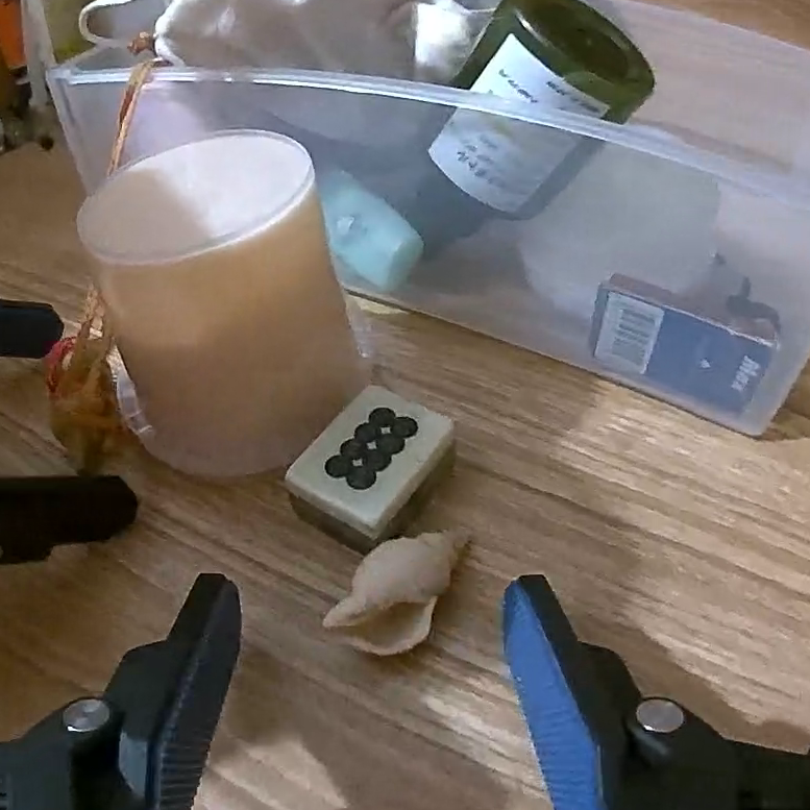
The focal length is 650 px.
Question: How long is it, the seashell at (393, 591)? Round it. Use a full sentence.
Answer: The length of the seashell at (393, 591) is about 3 centimetres.

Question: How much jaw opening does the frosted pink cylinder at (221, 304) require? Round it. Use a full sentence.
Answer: A gripper closing on the frosted pink cylinder at (221, 304) needs an opening of about 5 centimetres.

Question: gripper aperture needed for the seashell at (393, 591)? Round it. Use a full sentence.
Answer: Side to side, the width of the seashell at (393, 591) is about 2 centimetres.

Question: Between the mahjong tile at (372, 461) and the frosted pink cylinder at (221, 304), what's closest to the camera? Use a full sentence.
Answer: Comparing how far the mahjong tile at (372, 461) and the frosted pink cylinder at (221, 304) are from the camera, the nearer is the frosted pink cylinder.

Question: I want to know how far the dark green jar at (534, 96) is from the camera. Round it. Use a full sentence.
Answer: The distance from the camera to the dark green jar at (534, 96) comes out to 12 centimetres.

